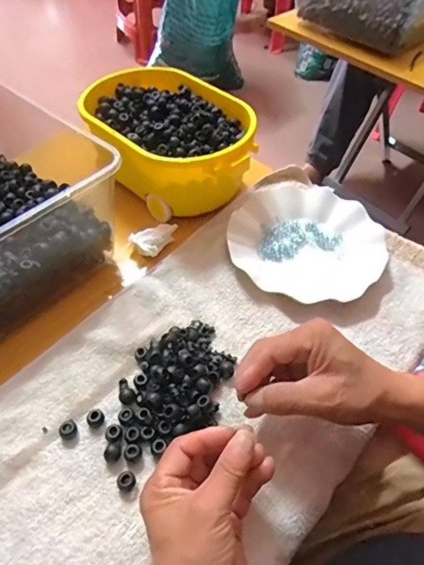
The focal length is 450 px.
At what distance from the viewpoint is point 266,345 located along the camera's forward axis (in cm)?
35.9

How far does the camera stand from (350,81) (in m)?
1.206

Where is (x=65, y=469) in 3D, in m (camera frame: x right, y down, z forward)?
(-0.125, 0.161, 0.384)

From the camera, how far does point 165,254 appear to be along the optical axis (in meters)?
0.552

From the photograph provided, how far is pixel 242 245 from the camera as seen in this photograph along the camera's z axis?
530mm

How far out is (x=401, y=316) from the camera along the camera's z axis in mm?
489

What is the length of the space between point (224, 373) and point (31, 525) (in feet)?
0.666

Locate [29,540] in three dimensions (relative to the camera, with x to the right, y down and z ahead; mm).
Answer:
(-143, 201, 350)

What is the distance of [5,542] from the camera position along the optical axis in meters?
0.349

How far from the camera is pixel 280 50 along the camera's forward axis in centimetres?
199.1

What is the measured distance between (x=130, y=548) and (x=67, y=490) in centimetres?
7.1

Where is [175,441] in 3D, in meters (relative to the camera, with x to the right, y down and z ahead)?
(-0.028, 0.121, 0.341)

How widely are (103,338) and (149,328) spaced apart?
1.89 inches

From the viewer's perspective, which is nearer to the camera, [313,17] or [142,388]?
[142,388]

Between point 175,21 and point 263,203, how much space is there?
1.323m

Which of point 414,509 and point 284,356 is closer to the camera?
point 284,356

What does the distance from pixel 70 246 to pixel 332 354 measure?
0.919ft

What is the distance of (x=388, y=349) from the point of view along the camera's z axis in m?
0.465

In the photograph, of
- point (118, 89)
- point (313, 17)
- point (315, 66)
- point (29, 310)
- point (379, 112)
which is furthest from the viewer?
point (315, 66)

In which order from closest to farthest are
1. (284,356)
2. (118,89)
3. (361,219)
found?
(284,356)
(361,219)
(118,89)

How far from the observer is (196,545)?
0.283m

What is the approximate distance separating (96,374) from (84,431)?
5.8 cm

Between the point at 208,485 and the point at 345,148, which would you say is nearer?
the point at 208,485
